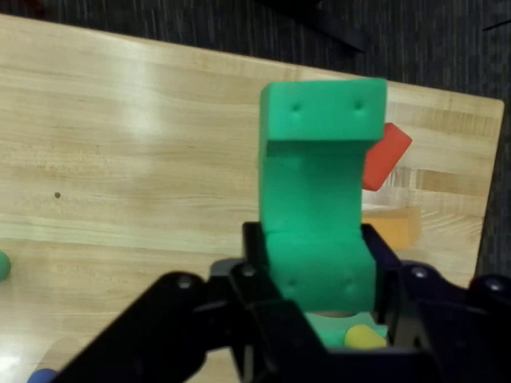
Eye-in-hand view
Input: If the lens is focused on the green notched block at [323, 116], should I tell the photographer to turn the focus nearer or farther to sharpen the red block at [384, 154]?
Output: farther
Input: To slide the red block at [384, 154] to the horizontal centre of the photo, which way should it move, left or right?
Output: left
